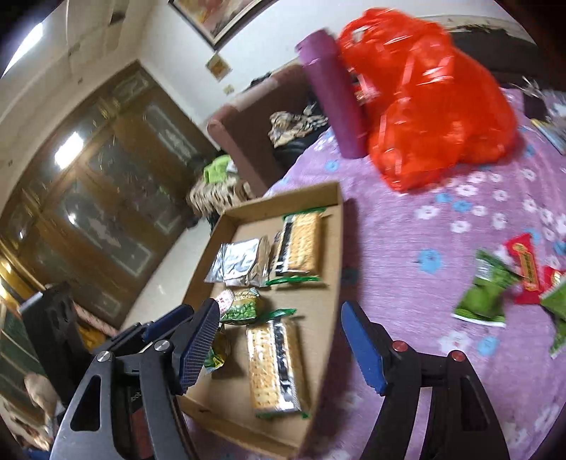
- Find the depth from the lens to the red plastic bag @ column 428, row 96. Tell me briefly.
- I'd say 6.0 inches.
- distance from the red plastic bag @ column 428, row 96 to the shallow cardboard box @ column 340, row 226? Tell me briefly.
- They're about 7.4 inches apart.
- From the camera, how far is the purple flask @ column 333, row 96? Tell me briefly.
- It's roughly 10.6 inches from the lens.
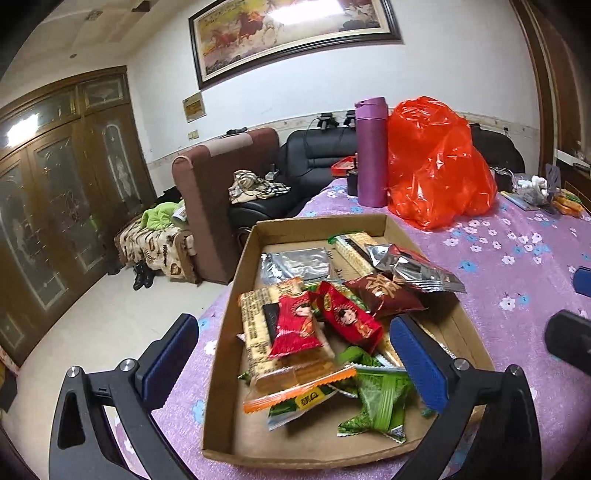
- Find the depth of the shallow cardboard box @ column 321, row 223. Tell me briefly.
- I'd say 13.2 inches.
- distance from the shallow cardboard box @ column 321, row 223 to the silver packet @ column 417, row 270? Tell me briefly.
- They're about 7.2 inches apart.
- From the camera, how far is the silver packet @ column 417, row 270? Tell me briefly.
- It's roughly 6.9 inches from the lens.
